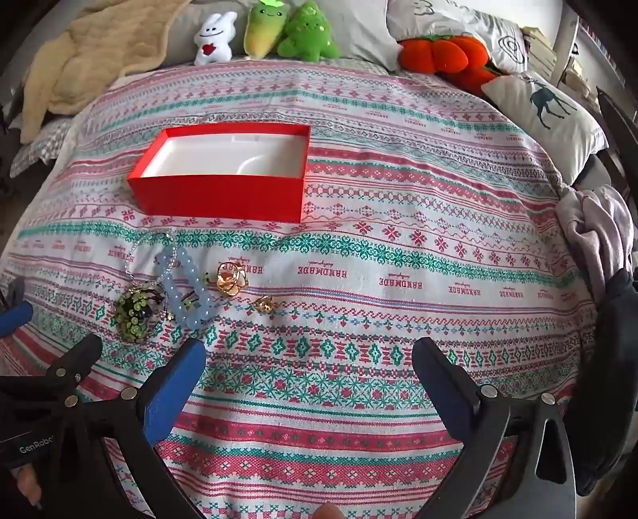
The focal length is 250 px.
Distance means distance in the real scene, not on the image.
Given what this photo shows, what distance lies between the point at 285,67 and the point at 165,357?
0.52 m

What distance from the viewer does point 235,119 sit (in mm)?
299

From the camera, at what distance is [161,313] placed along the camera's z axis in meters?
0.18

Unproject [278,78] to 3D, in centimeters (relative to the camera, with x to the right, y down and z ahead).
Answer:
(-6.5, -36.2, 35.7)

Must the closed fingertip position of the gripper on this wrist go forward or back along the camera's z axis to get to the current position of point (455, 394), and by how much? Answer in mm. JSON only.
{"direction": "back", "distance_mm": 64}

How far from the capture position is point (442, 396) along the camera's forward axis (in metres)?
0.07

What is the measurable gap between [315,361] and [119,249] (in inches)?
8.86

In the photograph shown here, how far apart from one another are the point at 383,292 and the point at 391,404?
0.10 meters

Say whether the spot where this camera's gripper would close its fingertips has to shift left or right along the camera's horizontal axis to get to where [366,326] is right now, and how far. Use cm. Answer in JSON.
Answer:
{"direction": "right", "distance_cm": 4.2}

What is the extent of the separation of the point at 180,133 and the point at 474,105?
0.51 m

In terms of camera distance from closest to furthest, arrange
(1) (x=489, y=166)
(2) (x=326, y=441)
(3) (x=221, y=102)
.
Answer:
1. (2) (x=326, y=441)
2. (1) (x=489, y=166)
3. (3) (x=221, y=102)

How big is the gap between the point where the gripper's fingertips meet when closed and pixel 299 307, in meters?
0.06

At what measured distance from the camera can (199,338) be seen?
0.549 ft

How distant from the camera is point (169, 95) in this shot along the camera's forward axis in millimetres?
347

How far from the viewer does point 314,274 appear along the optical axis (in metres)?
0.20

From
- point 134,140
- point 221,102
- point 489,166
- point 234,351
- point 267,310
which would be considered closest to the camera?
point 234,351

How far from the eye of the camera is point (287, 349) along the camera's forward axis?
0.17 meters

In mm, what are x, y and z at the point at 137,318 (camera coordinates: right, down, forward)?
(-145, 40, 163)

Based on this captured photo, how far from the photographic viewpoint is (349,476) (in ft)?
0.40

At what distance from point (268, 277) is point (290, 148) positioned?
13.7 centimetres

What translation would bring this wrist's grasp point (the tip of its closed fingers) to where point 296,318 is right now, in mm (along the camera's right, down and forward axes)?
(-14, 1, 57)

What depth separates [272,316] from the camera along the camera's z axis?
191 mm

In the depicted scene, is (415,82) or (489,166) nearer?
(489,166)

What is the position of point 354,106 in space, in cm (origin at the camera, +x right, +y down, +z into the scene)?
(7.2, -28.0, 35.1)

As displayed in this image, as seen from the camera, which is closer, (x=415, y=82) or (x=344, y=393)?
(x=344, y=393)
